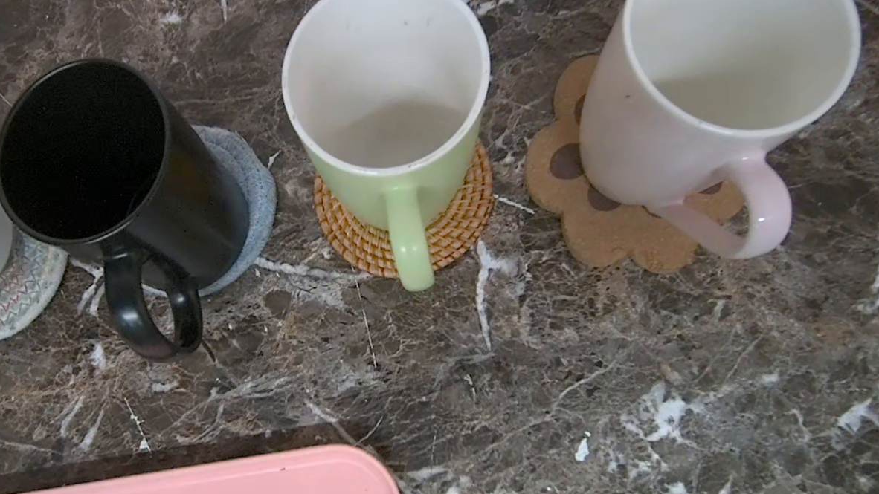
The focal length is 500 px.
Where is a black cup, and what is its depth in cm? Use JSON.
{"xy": [114, 185], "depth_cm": 28.5}
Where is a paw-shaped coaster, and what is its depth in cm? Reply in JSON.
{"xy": [609, 231], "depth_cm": 27.8}
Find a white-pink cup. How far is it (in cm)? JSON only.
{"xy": [728, 61], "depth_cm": 23.1}
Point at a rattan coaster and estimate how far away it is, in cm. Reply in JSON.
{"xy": [456, 231], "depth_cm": 29.0}
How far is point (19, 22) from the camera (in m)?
0.359
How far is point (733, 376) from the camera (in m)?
0.264
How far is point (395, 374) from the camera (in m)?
0.282
